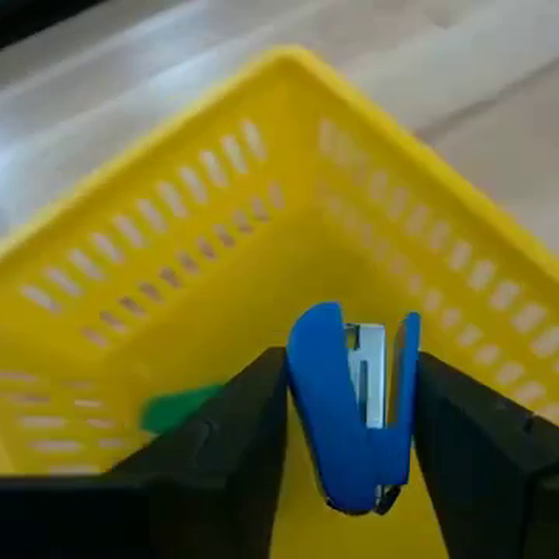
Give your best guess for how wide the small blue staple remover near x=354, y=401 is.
2.1 cm

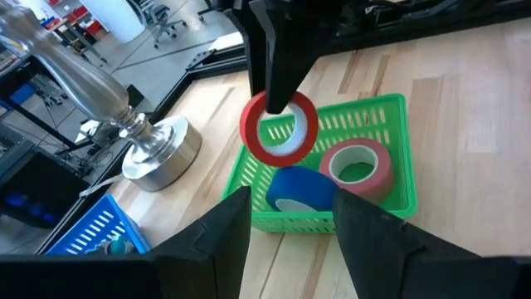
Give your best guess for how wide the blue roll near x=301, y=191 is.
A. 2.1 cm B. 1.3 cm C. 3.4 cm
C

